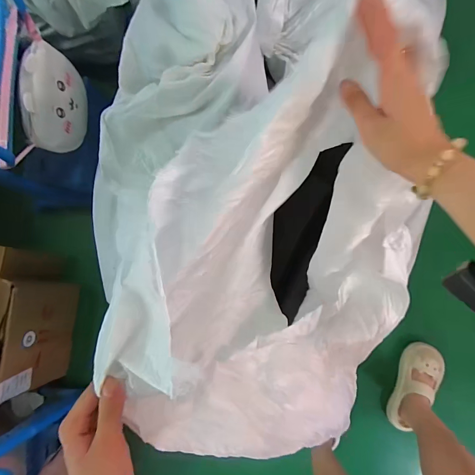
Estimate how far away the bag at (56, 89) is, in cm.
74.5
